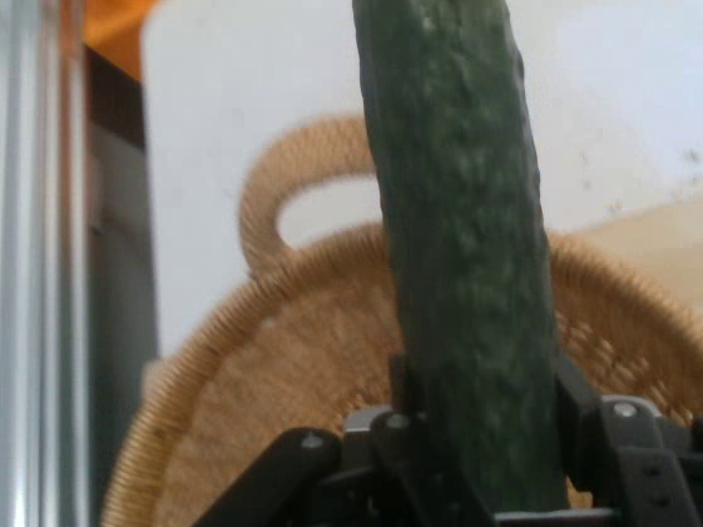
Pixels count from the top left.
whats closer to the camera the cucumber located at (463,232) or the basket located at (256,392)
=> the cucumber
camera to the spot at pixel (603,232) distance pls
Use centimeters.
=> 33.9 centimeters
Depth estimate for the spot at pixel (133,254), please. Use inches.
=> 30.3 inches
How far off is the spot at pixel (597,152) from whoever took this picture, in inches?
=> 14.4 inches
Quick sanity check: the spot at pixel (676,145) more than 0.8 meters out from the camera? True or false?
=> false
